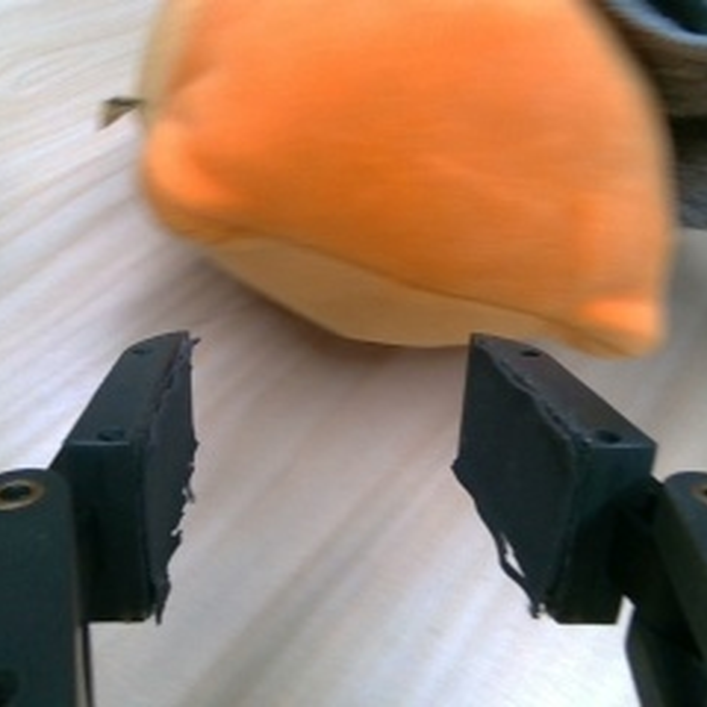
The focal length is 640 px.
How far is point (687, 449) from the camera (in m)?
0.180
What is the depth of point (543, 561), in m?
0.080
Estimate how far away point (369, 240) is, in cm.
12.5
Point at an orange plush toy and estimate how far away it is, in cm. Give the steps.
Position in the image: (407, 163)
Edges: (145, 178), (670, 178)
Span in pixels = 670 − 145 = 525 px
True span ≈ 10.3 cm
Depth = focal length × true span / span in pixels = 640 × 10.3 / 525 = 12.6 cm
